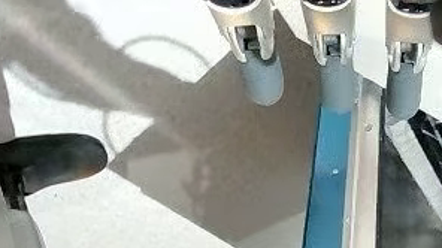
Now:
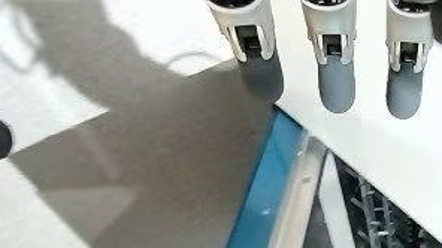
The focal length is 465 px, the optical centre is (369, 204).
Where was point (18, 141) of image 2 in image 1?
[111, 149]
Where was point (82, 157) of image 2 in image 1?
[168, 149]
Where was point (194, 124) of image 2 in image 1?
hidden
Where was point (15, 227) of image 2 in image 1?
[135, 224]
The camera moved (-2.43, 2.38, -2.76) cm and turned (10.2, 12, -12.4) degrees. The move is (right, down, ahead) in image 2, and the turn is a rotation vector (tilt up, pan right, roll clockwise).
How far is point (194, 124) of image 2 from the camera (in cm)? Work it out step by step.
In image 1: hidden, so can't triangulate
Estimated depth ≈ 72.2 cm
